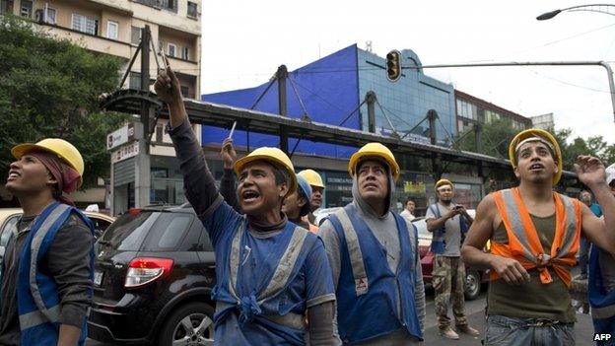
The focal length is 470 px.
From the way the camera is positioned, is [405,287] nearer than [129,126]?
Yes

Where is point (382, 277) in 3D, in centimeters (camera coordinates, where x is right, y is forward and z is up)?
(41, 256, -56)

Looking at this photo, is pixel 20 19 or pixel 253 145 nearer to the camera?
pixel 20 19

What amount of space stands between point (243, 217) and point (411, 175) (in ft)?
84.3

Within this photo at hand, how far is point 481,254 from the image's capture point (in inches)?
101

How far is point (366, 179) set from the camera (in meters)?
2.83

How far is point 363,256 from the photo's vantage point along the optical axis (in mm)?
2586

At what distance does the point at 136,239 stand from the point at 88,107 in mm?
19190

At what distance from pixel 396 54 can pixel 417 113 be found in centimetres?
2119

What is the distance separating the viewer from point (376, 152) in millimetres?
2830

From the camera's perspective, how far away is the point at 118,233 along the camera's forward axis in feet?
16.9

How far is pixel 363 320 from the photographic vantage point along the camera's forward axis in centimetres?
251

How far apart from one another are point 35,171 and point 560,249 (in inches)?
106

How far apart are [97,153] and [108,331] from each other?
17909 mm

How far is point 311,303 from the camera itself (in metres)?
2.01

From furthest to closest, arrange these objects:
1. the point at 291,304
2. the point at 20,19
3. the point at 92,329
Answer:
the point at 20,19, the point at 92,329, the point at 291,304

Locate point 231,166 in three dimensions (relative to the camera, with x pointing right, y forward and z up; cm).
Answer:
(-40, 246, 4)

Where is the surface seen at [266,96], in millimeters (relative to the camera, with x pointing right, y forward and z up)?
(-2845, 33031, 5348)

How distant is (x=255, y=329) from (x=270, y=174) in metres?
0.69

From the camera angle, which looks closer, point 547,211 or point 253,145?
point 547,211

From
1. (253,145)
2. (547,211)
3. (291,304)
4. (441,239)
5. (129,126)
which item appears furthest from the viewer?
(253,145)

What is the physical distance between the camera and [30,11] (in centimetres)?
2691

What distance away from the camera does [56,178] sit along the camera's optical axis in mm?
2471
